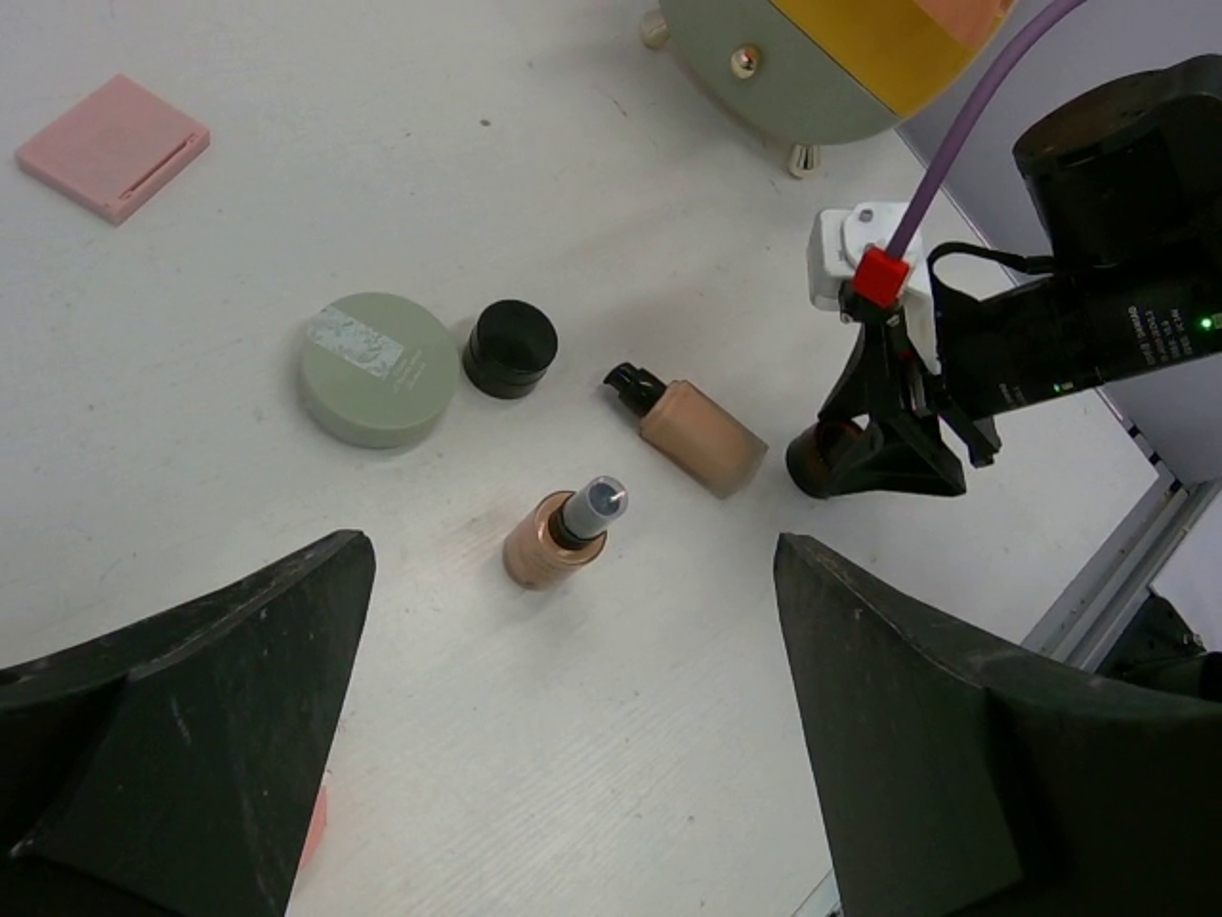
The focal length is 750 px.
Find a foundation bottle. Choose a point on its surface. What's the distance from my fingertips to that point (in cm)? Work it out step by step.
Where the fingertips would meet: at (569, 550), depth ≈ 14.9 cm
Foundation bottle: at (558, 539), depth ≈ 33.7 cm
Forward = object depth − fingertip depth = 33.7 − 14.9 = 18.8 cm
Right of the fingertips ≈ -1.2 cm
Down from the fingertips ≈ 1.6 cm
Distance = √(forward² + right² + down²) = √(18.8² + (-1.2)² + 1.6²) = 18.9 cm
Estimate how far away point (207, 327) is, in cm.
36.8
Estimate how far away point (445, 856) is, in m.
0.323
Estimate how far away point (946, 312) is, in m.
0.365
